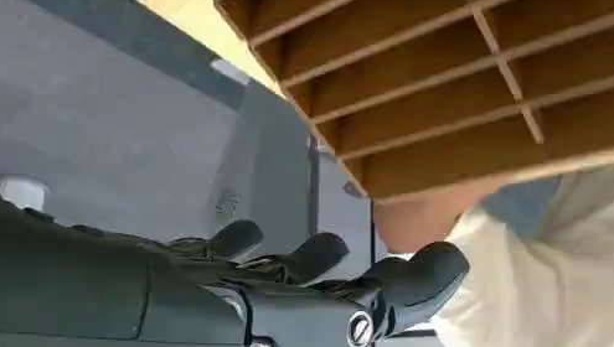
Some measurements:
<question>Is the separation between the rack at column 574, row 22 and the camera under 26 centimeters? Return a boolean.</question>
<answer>True</answer>
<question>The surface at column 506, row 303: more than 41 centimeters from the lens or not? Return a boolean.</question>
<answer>True</answer>
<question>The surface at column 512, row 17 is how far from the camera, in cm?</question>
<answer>Approximately 20.3 centimeters.</answer>
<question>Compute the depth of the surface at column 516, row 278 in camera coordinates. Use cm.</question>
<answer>Approximately 65.3 centimeters.</answer>
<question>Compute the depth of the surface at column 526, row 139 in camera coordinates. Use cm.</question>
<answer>Approximately 23.4 centimeters.</answer>
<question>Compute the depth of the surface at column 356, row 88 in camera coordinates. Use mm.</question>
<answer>Approximately 241 millimeters.</answer>
